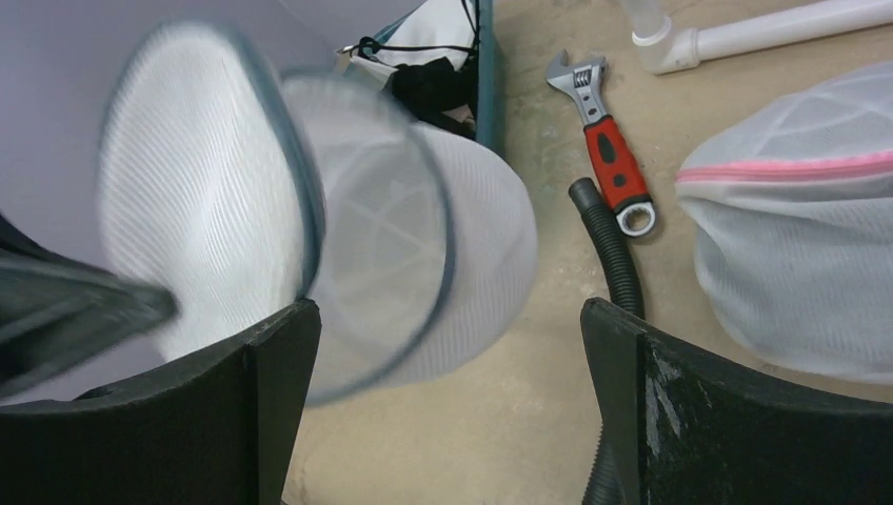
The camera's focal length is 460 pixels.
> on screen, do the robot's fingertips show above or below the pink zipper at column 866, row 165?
In the picture, the robot's fingertips are below the pink zipper at column 866, row 165.
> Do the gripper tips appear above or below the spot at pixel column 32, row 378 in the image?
The gripper tips appear above the spot at pixel column 32, row 378 in the image.
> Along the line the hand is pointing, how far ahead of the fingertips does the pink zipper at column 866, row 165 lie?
Still 3.2 inches.
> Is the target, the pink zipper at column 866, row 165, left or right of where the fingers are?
Looks like right.
